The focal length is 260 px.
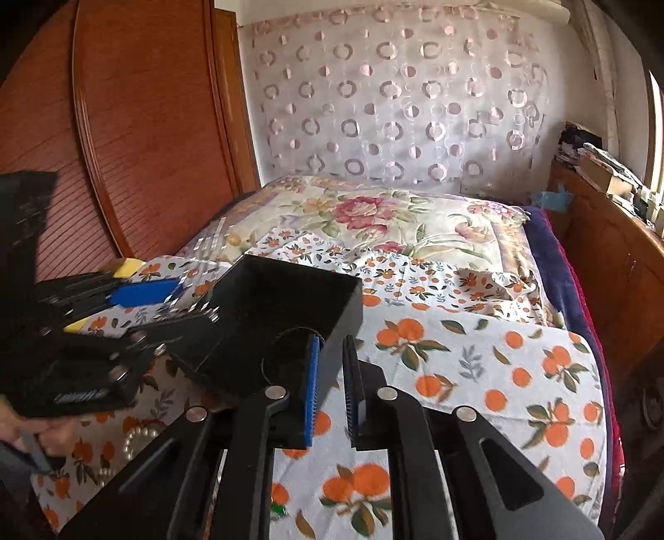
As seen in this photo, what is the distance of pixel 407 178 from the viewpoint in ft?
6.062

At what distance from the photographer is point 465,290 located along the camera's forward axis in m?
0.632

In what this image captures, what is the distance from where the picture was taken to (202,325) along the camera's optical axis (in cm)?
13.5

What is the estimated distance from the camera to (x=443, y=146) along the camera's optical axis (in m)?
1.582

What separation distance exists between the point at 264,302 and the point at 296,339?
0.208 ft

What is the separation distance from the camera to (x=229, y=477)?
0.044 meters

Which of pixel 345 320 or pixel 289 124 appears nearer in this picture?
pixel 345 320

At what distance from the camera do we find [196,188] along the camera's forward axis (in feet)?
3.319

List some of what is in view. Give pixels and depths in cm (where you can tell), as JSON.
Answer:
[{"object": "box", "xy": [290, 290], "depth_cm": 24.6}, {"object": "bangle", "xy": [296, 329]}]

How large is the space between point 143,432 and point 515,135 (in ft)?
7.229

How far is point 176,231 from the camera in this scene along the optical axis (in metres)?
0.951

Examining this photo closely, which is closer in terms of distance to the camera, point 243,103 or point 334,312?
point 334,312

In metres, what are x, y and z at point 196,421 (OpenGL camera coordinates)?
(-0.042, -0.044, -0.063)

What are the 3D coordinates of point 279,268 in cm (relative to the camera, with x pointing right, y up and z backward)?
(-4.9, 1.1, -24.0)

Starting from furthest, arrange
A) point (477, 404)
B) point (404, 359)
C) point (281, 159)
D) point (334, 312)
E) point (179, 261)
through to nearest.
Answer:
1. point (281, 159)
2. point (179, 261)
3. point (334, 312)
4. point (404, 359)
5. point (477, 404)

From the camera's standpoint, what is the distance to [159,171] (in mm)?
787

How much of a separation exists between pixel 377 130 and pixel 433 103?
0.486 meters

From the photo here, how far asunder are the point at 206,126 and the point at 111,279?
46.30 inches
